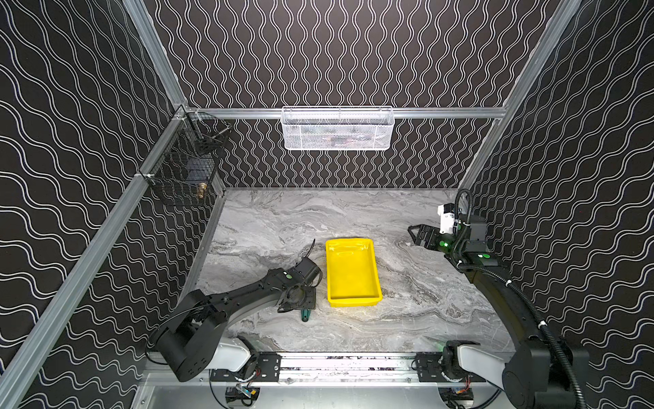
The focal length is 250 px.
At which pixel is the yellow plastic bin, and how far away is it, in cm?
(352, 274), 93.5 cm
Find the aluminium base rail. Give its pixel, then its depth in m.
(295, 368), 0.768 m
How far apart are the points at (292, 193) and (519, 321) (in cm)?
97.1
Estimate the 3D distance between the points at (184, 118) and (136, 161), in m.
0.260
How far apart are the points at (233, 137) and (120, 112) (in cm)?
42.8
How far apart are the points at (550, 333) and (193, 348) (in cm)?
59.7
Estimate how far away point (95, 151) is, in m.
0.596
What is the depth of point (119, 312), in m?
0.661
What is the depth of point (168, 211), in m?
0.871
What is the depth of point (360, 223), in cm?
110.3
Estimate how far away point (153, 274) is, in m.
0.798
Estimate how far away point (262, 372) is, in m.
0.746
